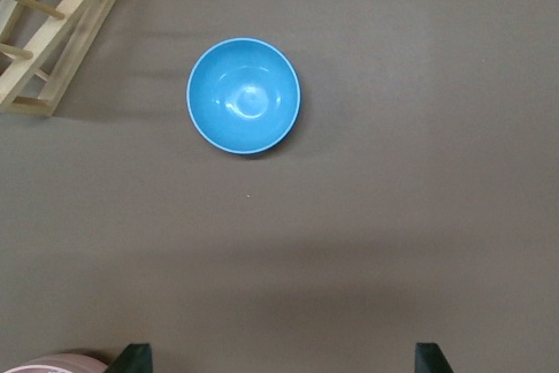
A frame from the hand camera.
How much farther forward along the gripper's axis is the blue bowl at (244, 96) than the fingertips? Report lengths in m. 0.407 m
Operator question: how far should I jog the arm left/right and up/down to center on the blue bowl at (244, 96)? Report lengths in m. 0.076 m to the left, 0.138 m up
